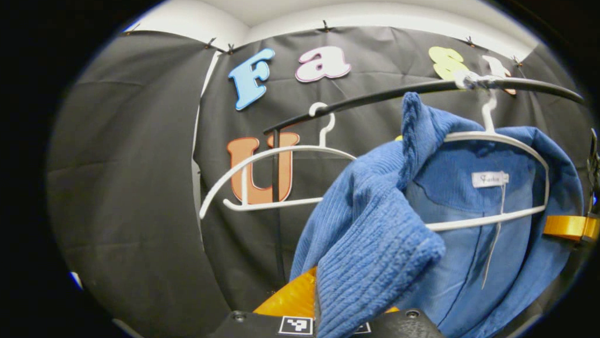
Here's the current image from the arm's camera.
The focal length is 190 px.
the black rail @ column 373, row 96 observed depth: 21cm
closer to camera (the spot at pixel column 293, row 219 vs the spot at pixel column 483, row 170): The spot at pixel column 483, row 170
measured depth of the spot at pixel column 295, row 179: 59cm
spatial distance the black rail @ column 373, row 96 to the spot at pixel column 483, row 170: 16cm
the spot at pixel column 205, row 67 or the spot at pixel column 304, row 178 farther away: The spot at pixel column 205, row 67
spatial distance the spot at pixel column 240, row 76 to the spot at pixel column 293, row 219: 71cm
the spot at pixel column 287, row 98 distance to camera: 64cm
